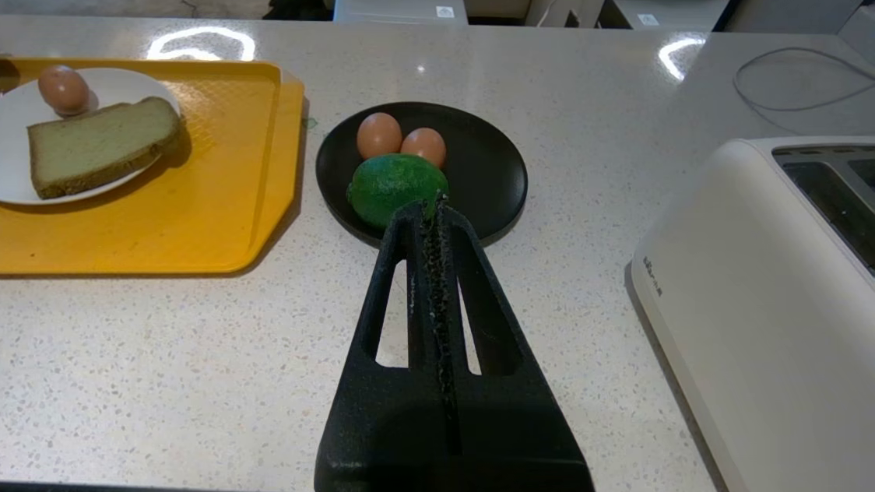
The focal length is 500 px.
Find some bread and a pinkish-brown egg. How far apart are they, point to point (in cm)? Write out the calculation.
Bread: at (91, 147), depth ≈ 46.6 cm
Pinkish-brown egg: at (63, 89), depth ≈ 48.9 cm
Difference across the image ≈ 7.6 cm
Depth difference = 48.9 - 46.6 = 2.3 cm
Distance = √(difference across the image² + depth difference²) = √(7.6² + 2.3²) = 7.9 cm
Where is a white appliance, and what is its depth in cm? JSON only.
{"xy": [752, 269], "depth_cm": 29.3}
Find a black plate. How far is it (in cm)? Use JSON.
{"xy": [486, 166], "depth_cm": 49.7}
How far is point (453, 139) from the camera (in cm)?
52.1
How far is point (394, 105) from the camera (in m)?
0.54
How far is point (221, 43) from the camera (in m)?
0.62
